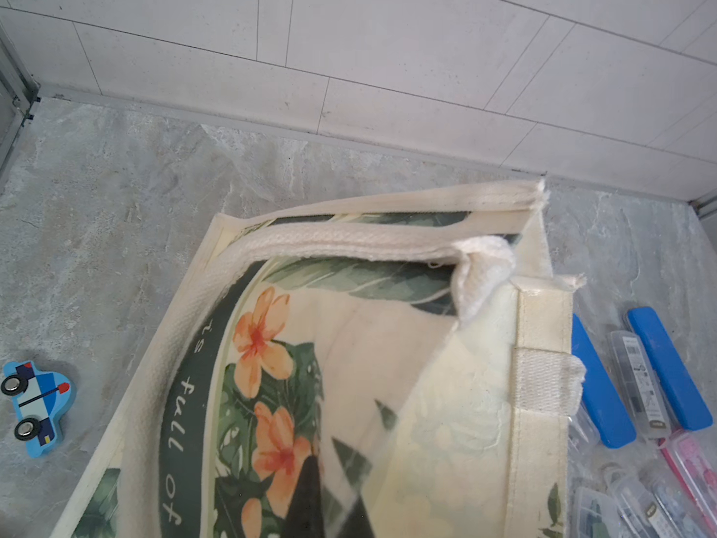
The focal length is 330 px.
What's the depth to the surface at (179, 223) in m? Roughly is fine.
0.37
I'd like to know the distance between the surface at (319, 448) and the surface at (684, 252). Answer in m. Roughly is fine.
0.79
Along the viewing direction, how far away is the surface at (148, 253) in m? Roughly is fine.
0.35
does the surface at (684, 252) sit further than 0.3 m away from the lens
yes
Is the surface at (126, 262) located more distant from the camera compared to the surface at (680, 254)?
no
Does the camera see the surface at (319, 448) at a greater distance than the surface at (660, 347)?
no
